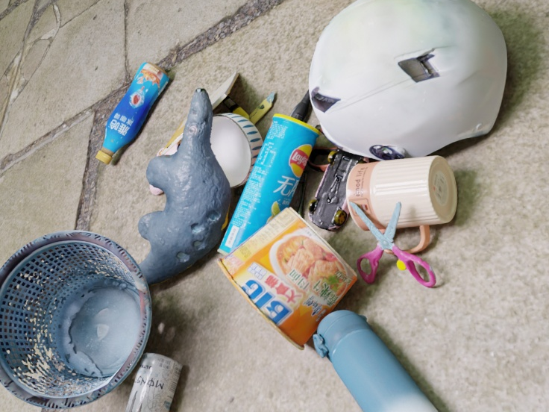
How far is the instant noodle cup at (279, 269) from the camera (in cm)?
83.3
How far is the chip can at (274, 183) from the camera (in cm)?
96.0
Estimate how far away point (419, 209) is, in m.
0.774
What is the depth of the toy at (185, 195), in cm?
104.3
